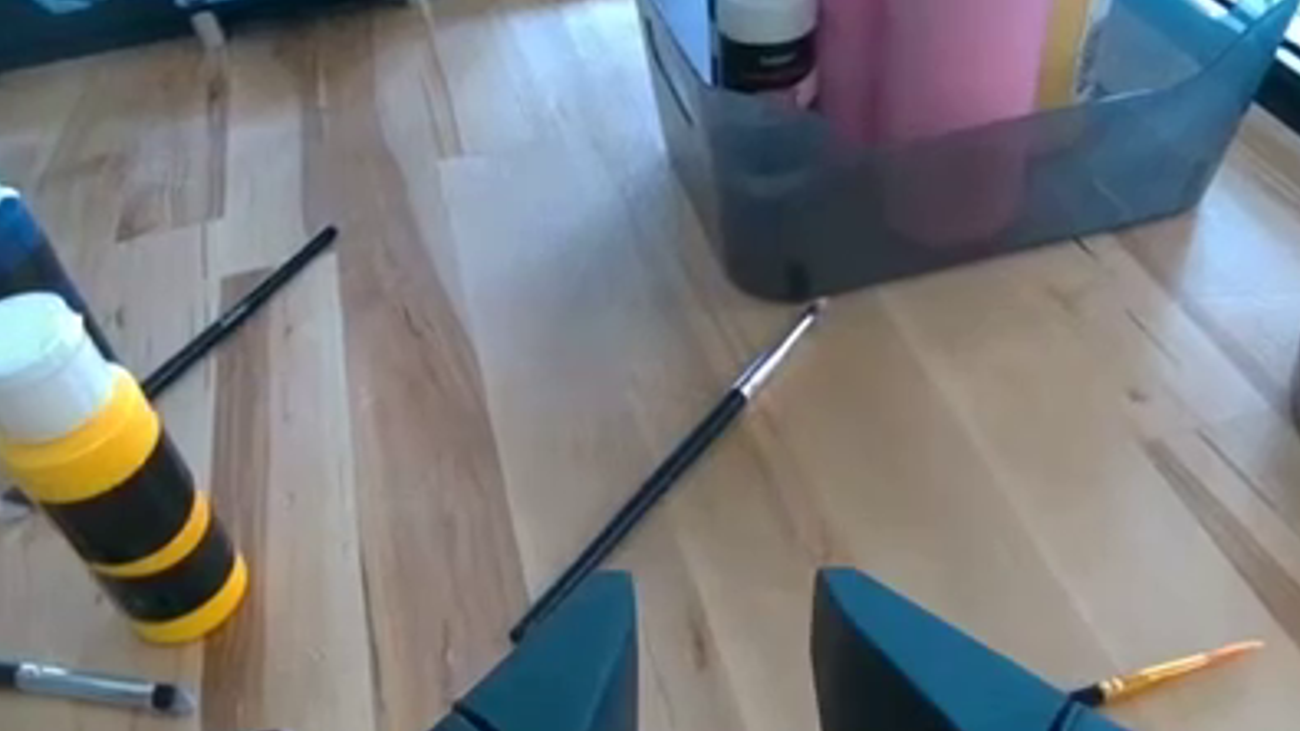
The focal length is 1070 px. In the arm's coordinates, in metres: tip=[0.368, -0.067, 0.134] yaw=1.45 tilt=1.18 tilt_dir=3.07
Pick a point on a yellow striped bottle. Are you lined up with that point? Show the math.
Yellow striped bottle: at (97, 469)
Spot straight below the gripper: below the image
Error right in the image ≈ -0.144 m
Error up in the image ≈ 0.101 m
Image right, in the arm's axes = (cos(yaw), sin(yaw)) = (cos(1.45), sin(1.45)) = (0.121, 0.993)
Image up, in the arm's axes = (-sin(yaw), cos(yaw)) = (-0.993, 0.121)
Move = error right * image right + error up * image up = -0.144 * (0.121, 0.993) + 0.101 * (-0.993, 0.121) = (-0.118, -0.131) m
Goal = tip + move = (0.368, -0.067) + (-0.118, -0.131) = (0.250, -0.198) m
Length of the move = sqrt((-0.118)^2 + (-0.131)^2) = 0.176 m
Lined up (within 0.02 m)? 0.176 >= 0.02, so no
